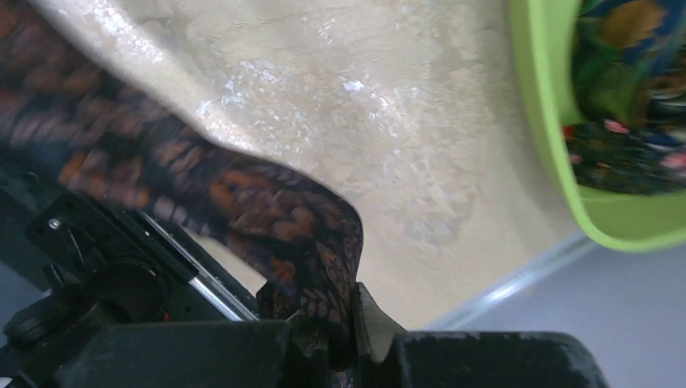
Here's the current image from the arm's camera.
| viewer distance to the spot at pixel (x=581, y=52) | 0.27 meters |
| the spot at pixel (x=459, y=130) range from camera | 0.31 meters |
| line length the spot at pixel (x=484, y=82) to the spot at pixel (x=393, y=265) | 0.19 meters |
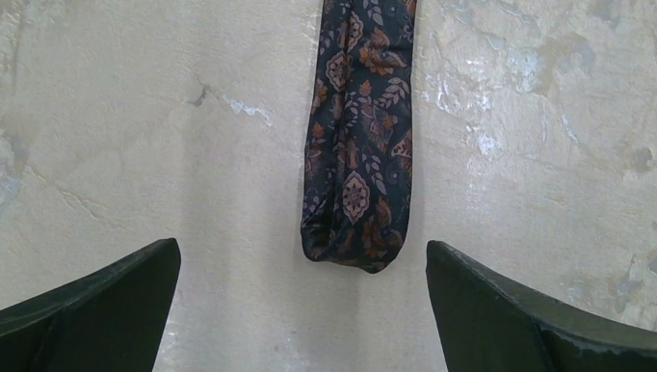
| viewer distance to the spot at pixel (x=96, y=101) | 0.22 meters |
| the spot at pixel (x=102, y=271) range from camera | 0.11 meters |
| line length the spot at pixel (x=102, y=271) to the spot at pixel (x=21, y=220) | 0.15 meters |
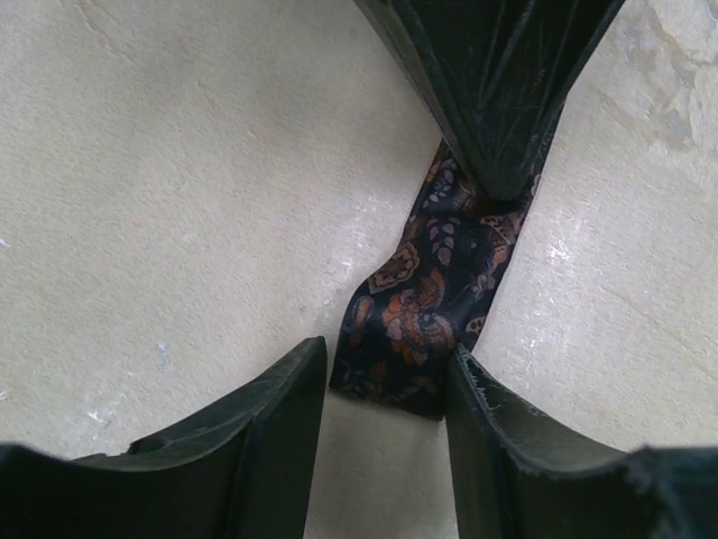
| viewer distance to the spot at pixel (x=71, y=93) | 0.17 meters |
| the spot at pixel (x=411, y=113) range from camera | 0.17 meters |
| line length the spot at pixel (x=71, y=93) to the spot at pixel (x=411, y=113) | 0.11 meters |
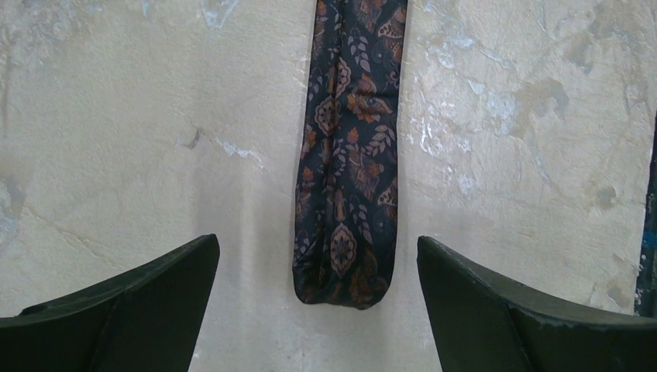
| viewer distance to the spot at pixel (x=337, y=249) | 0.15 meters |
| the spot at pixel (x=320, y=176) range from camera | 0.17 meters |
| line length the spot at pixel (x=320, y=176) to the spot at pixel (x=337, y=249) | 0.04 meters |
